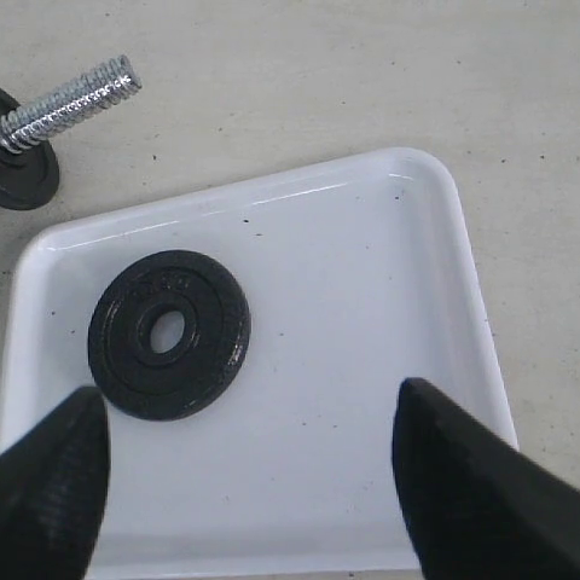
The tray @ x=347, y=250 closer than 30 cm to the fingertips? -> yes
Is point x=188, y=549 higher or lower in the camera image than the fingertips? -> lower
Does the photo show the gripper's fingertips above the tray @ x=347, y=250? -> no
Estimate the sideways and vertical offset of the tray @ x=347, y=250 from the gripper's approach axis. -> right by 5.3 cm; down by 2.8 cm
